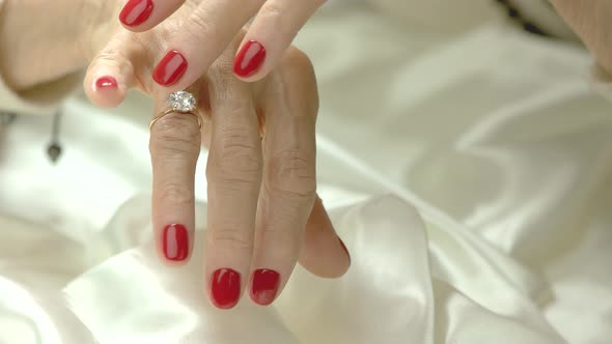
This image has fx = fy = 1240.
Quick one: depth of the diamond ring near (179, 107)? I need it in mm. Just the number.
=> 495
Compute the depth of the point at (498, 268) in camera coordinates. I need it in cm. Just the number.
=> 57.0
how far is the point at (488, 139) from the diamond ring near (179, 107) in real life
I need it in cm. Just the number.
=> 19.8
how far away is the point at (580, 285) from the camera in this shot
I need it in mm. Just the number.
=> 574
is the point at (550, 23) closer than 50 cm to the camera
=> nope
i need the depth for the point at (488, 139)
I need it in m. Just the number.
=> 0.632
